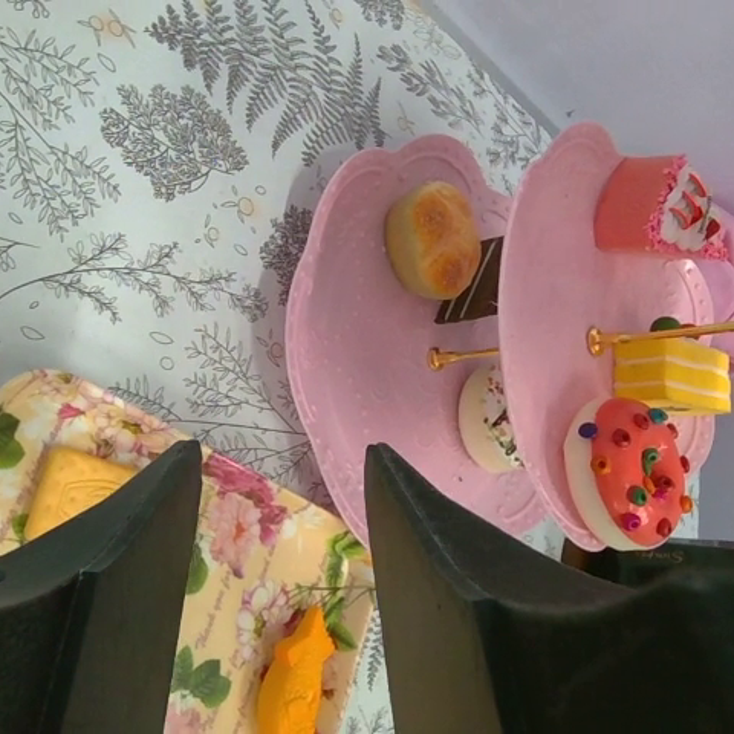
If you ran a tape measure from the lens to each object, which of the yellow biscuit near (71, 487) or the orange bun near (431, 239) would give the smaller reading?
The yellow biscuit
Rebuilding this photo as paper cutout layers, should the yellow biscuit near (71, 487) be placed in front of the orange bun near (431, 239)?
Yes
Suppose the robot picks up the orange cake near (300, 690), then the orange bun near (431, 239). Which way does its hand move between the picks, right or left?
Right
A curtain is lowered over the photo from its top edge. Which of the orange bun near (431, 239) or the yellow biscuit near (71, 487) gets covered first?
The orange bun
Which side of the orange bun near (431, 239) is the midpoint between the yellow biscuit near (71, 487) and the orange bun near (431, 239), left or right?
Left
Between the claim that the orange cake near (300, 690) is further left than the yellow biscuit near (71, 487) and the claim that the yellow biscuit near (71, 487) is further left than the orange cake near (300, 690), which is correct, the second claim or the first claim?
The second claim
